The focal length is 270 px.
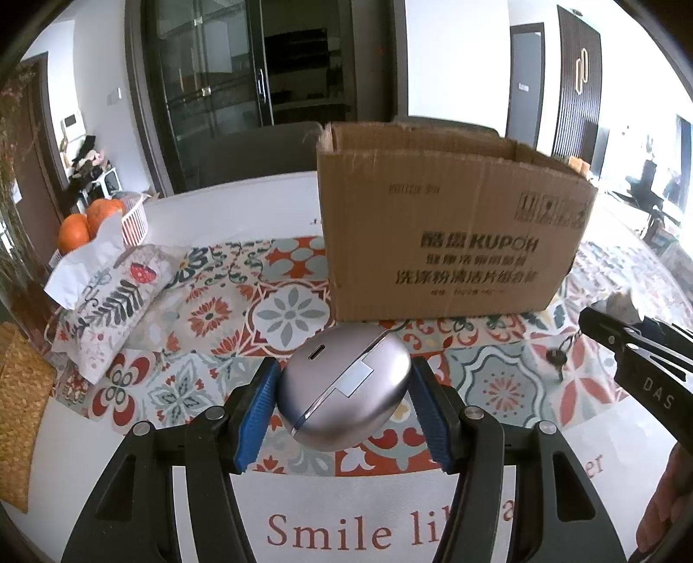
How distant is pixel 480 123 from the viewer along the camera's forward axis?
1.114 metres

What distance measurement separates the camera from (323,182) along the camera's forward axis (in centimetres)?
15.3

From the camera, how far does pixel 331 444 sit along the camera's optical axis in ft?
0.300

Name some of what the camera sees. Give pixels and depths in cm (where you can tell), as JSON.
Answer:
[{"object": "open cardboard box", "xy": [450, 234], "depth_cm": 17.4}, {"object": "woven mat", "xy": [21, 389]}, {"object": "silver oval case", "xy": [341, 389], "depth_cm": 9.4}, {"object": "patterned tissue pouch", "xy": [113, 303]}, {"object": "patterned table runner", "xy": [225, 312], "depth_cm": 26.7}, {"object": "white basket", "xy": [134, 218], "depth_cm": 37.0}]

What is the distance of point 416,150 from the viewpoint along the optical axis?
0.258 metres

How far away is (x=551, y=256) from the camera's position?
0.180 meters

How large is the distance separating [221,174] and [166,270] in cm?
44.9

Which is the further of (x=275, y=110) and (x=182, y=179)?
(x=275, y=110)

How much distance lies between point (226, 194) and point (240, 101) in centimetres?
110.4

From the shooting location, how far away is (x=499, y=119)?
1.079 meters

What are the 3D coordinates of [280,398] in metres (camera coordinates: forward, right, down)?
(0.101, -0.026, 0.042)

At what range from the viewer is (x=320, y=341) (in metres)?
0.115

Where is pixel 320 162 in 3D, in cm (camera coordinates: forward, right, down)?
(14.6, -1.4, -7.9)

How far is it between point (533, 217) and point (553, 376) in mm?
147

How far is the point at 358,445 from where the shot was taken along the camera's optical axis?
16.6 cm

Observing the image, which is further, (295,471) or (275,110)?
(275,110)

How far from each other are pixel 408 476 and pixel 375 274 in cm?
15.1

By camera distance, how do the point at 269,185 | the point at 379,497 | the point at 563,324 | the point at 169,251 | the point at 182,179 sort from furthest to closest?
the point at 182,179, the point at 269,185, the point at 169,251, the point at 563,324, the point at 379,497
